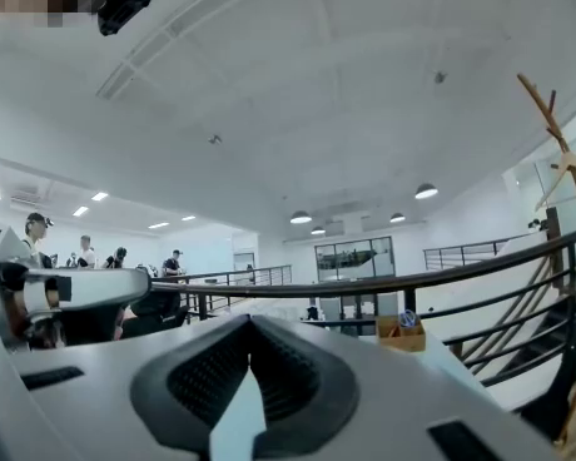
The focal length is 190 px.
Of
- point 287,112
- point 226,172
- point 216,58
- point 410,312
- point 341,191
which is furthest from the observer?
point 341,191

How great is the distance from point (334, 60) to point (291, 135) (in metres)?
1.71

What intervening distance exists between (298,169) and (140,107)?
150.76 inches

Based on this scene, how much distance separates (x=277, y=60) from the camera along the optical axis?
1.99 meters

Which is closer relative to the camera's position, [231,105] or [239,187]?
[231,105]

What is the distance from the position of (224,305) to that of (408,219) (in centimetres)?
696.6

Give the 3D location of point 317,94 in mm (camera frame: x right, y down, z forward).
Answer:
(551, -2178, 2669)

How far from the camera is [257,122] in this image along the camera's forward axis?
3.08 m

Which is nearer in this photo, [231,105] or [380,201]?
[231,105]

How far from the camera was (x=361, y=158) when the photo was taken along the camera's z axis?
15.047 ft

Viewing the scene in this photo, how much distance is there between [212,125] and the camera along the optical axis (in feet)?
9.64

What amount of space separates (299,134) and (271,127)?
2.107 feet

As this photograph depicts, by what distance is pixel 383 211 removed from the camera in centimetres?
688.5

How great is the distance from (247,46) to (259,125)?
1.52 meters

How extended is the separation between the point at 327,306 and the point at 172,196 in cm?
774.5

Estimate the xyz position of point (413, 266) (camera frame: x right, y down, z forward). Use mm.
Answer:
(4865, 1380, 6800)

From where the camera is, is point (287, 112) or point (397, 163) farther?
point (397, 163)

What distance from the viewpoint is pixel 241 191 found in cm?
458.7

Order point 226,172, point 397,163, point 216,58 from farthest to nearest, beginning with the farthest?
point 397,163, point 226,172, point 216,58

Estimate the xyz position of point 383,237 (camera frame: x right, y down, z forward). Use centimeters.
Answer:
(371.4, 28.4, 714.0)

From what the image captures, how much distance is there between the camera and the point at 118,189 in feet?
6.45

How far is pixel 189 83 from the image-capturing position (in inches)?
77.89

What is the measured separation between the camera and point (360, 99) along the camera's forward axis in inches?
111.14
